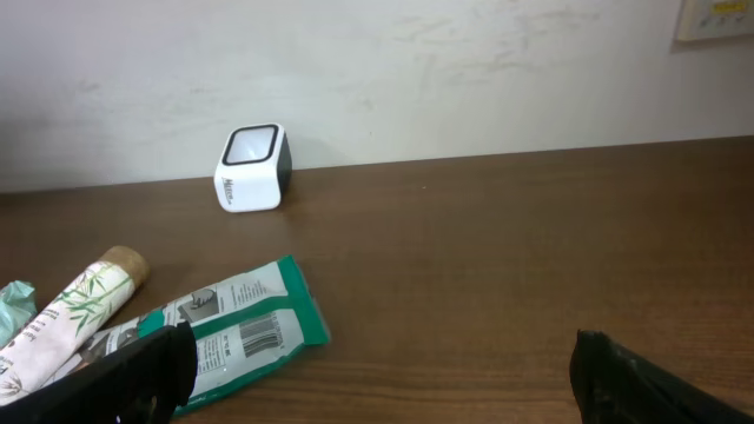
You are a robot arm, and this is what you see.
Does the small barcode lie left or right of the jaws? left
Would moving the gripper 3 inches in its pointing direction leave it still before the small barcode? (yes/no) Yes.
